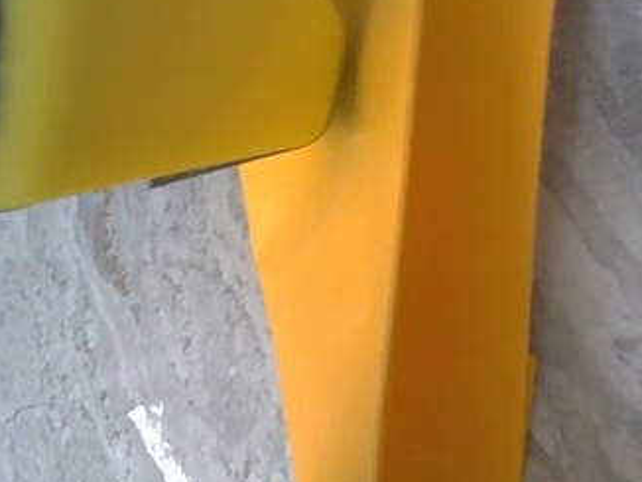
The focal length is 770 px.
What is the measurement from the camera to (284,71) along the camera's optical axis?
0.270 ft

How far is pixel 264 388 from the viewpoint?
12.0cm

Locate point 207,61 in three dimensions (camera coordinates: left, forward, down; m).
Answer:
(0.011, 0.073, -0.017)

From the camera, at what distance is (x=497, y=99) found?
0.309 ft

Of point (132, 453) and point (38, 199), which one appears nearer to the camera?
point (38, 199)

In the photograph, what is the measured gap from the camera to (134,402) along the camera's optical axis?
14.0cm

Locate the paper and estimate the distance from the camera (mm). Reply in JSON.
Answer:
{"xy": [453, 207], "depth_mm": 96}

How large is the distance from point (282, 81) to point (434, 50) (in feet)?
0.081

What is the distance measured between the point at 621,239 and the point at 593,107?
0.016 m

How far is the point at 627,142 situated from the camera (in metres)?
0.088

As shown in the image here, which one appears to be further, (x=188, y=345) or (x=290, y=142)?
(x=188, y=345)

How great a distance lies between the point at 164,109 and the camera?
0.071 m

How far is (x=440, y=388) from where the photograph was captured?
0.315ft

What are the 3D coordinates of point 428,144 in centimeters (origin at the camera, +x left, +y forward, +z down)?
(-1.3, 9.7, -1.2)

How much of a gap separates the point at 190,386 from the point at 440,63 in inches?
2.71

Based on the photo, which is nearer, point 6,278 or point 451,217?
point 451,217

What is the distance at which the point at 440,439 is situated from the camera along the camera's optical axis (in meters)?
0.096
